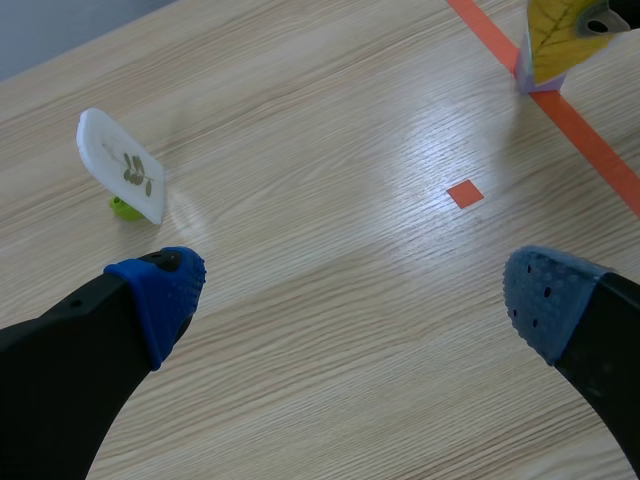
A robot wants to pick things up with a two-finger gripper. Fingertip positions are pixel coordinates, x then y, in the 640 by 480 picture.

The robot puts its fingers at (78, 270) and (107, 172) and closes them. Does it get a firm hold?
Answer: No

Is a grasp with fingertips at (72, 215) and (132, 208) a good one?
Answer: No

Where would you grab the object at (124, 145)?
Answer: [[99, 200], [126, 113]]

